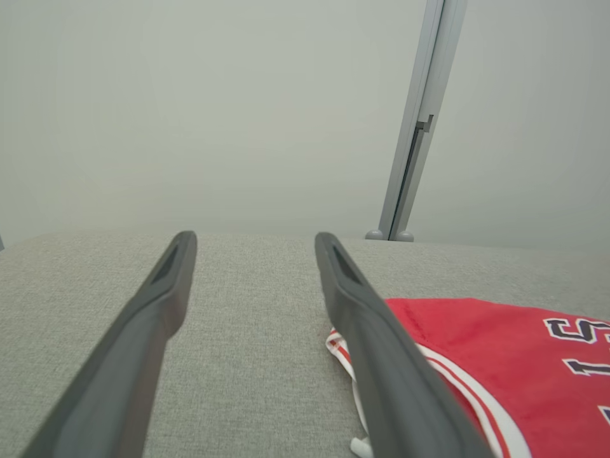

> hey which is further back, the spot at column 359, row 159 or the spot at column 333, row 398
Checking the spot at column 359, row 159 against the spot at column 333, row 398, the farther from the camera turns out to be the spot at column 359, row 159.
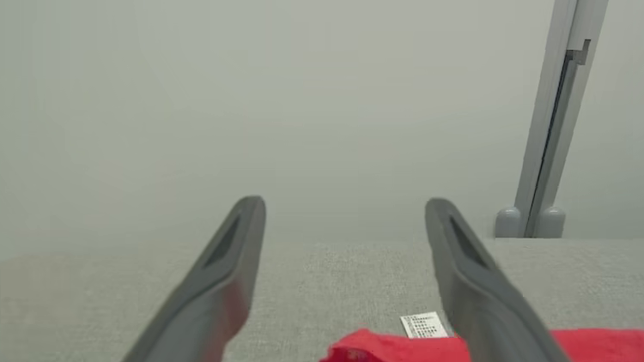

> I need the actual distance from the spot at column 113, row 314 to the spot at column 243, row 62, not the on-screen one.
The estimated distance from the spot at column 243, row 62 to the spot at column 113, row 314 is 15.1 inches.
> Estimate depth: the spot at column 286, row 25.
Seen from the camera, the spot at column 286, row 25 lies at a depth of 22.3 inches.
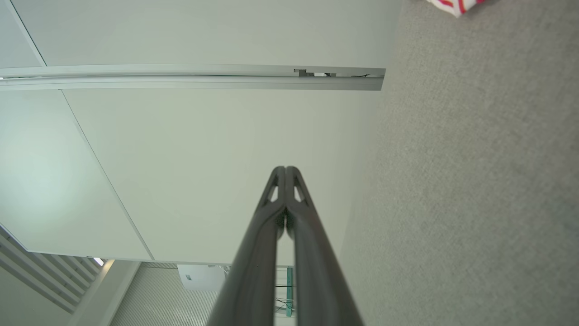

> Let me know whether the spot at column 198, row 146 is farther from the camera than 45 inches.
No
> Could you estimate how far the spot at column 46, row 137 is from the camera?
From where the picture was taken, the spot at column 46, row 137 is about 30.7 inches away.
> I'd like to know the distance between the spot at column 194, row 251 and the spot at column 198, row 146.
The direct distance between the spot at column 194, row 251 and the spot at column 198, row 146 works out to 27.7 inches.
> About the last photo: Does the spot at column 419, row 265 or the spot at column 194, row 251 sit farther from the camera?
Of the spot at column 419, row 265 and the spot at column 194, row 251, the one farther from the camera is the spot at column 194, row 251.
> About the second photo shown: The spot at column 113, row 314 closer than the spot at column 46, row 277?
Yes
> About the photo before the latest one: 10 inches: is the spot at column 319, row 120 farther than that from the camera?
Yes
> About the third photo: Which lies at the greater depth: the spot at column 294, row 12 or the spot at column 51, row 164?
Between the spot at column 294, row 12 and the spot at column 51, row 164, the one lying at greater depth is the spot at column 51, row 164.
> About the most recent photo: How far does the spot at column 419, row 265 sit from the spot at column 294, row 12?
The actual distance between the spot at column 294, row 12 and the spot at column 419, row 265 is close to 23.0 inches.
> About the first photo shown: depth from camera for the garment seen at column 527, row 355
The garment seen at column 527, row 355 is at a depth of 8.7 inches.
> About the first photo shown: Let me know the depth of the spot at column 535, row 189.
The distance between the camera and the spot at column 535, row 189 comes out to 29.0 inches.
